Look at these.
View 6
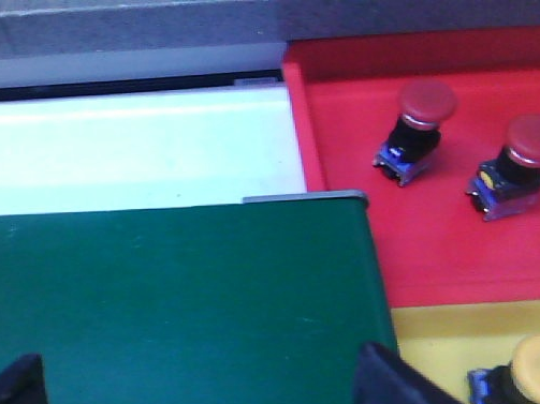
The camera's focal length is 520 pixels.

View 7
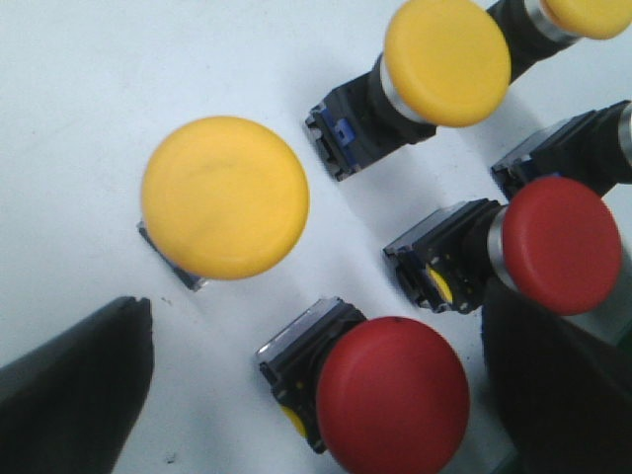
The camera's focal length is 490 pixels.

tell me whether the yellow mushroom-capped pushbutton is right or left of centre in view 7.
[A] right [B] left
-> A
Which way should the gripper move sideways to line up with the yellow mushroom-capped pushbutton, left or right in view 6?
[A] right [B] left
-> A
